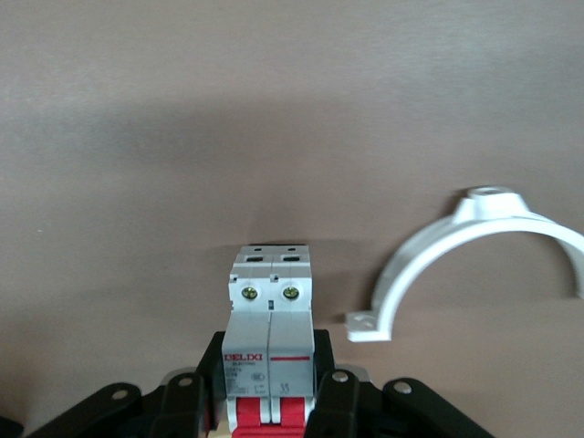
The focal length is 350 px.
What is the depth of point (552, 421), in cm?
22.4
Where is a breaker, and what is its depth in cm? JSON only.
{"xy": [268, 342], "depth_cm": 13.6}
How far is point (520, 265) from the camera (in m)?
0.190
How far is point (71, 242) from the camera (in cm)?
19.7
